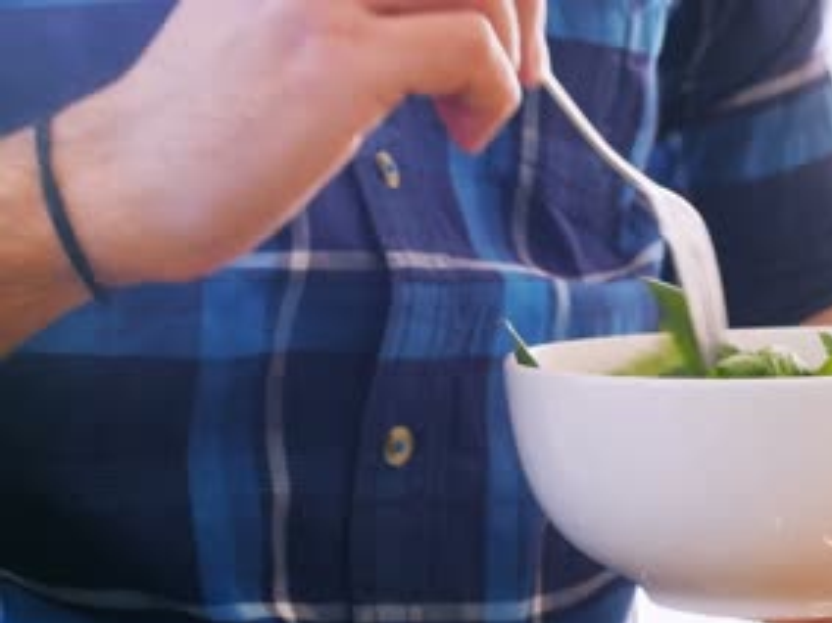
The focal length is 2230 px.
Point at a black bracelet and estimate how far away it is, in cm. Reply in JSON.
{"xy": [63, 213], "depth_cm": 69.4}
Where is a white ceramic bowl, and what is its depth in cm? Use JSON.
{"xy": [789, 468], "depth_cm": 69.7}
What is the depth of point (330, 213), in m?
0.883
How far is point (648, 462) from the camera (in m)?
0.705
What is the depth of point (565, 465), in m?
0.724
